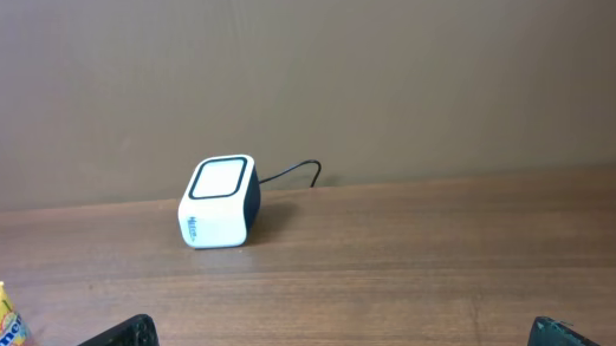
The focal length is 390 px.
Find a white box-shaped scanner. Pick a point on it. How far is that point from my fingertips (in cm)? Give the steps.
Where the fingertips would meet: pixel (342, 334), depth ~ 9.5 cm
White box-shaped scanner: pixel (219, 207), depth ~ 48.8 cm
Forward = object depth - fingertip depth = 48.8 - 9.5 = 39.3 cm
Right of the fingertips ~ -15.7 cm
Down from the fingertips ~ -1.7 cm
Distance = sqrt(forward**2 + right**2 + down**2) = sqrt(39.3**2 + (-15.7)**2 + (-1.7)**2) = 42.4 cm
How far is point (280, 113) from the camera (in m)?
0.618
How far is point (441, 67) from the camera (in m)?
0.565
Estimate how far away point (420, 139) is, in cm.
61.5
